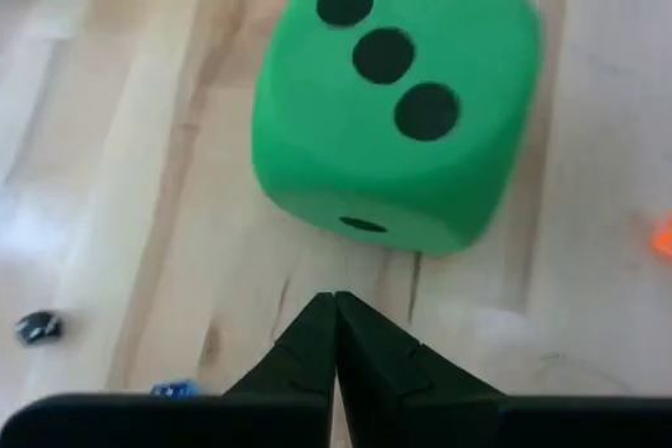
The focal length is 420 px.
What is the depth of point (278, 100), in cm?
12.0
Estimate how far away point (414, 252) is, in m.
0.179
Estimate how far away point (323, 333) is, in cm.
7.9
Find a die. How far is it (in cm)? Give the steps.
Location: (396, 122)
Edges: (252, 128), (524, 128)
Size in the image = 524 - 252 = 272 px
Actual size ≈ 7.6 cm
Distance = focal length · actual size / size in the image = 420 · 7.6 / 272 = 11.7 cm
